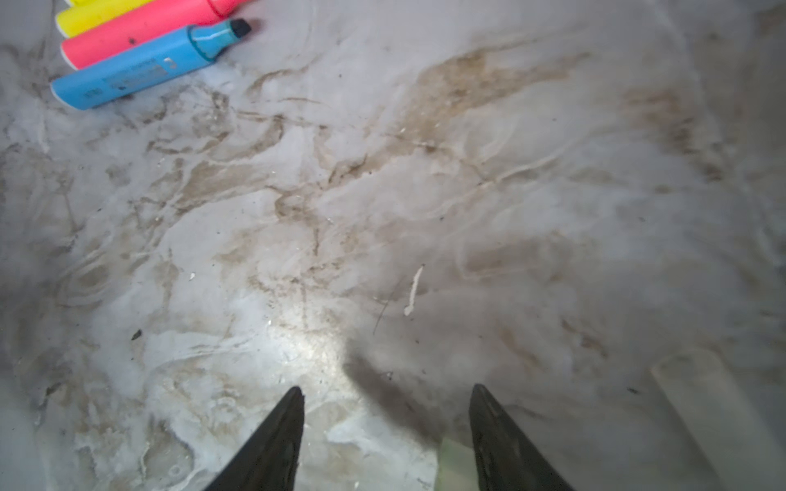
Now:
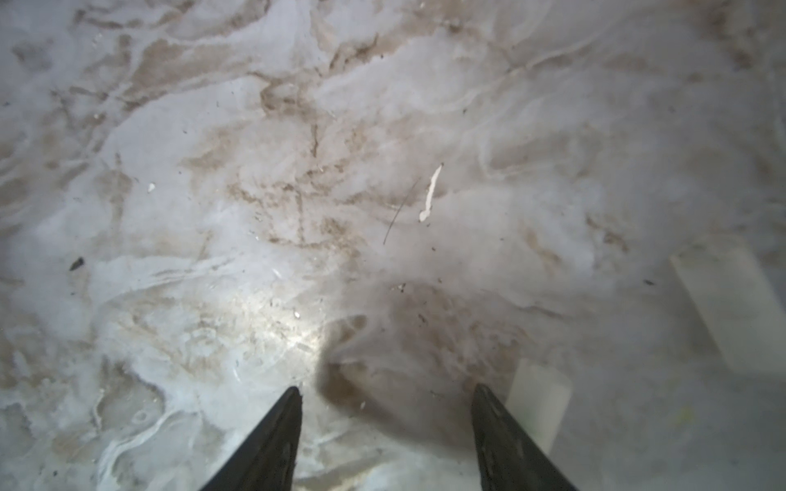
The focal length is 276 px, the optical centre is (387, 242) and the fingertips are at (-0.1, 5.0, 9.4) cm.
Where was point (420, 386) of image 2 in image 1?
[408, 472]
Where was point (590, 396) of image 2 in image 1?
out of view
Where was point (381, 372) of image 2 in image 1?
[373, 454]
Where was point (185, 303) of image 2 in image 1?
[213, 374]
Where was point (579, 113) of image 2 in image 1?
[548, 222]
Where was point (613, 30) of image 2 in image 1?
[576, 147]
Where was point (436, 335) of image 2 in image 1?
[421, 424]
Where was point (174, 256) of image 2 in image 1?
[206, 333]
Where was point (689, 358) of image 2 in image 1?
[684, 475]
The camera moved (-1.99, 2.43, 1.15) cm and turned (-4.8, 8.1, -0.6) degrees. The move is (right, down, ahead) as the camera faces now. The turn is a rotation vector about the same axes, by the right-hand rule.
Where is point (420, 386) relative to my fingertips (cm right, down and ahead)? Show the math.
In image 1: (408, 472)
Lens distortion: small
Corrected for the turn = (408, 472) rotated by (4.8, -8.1, 0.6) degrees = (367, 435)
Shift in x = 367 - 420 = -53 px
Pixels from centre = 367 - 387 = -20 px
Depth = (focal length * move right - pixels from centre * move ahead) / shift = (276 * (-1.99) - (-20) * 1.15) / (-53) = (-549.24 - (-23)) / (-53) = -526.24 / (-53) = 9.9 cm
Right of the camera: about 1.2 cm
Down from the camera: about 4.8 cm
From the fingertips = (right, down, depth) - fingertips = (1.2, 4.8, 9.9) - (-0.1, 5.0, 9.4) = (1.3, -0.2, 0.5) cm
Between the fingers? maybe
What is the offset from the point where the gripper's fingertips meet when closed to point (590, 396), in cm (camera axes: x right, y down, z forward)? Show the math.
In image 1: out of view, so can't triangulate
Depth by eye: about 9.2 cm
Right of the camera: about 6.8 cm
Down from the camera: about 4.8 cm
From the fingertips = (right, down, depth) - fingertips = (6.8, 4.8, 9.2) - (-0.1, 5.0, 9.4) = (6.9, -0.2, -0.2) cm
Between the fingers? no
